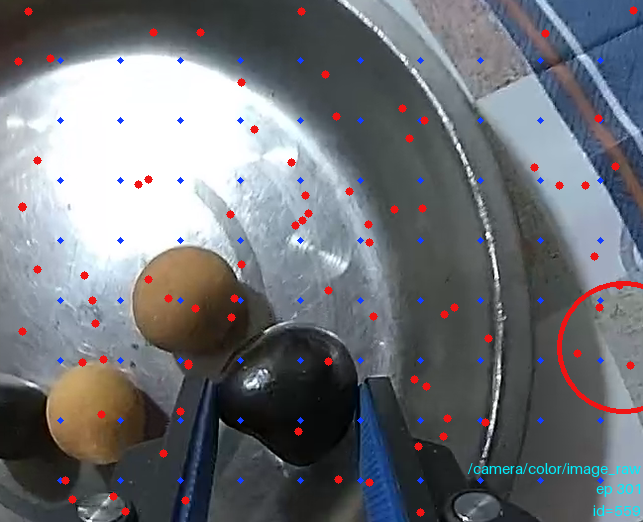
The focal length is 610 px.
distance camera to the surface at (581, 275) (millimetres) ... 152
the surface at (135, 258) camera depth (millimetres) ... 167
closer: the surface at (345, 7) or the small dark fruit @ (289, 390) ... small dark fruit @ (289, 390)
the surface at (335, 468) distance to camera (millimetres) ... 148
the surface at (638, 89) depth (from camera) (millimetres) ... 162
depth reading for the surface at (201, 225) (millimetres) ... 167
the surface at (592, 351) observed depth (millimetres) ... 147
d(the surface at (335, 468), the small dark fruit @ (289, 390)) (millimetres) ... 43
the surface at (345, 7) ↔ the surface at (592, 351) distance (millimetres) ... 108
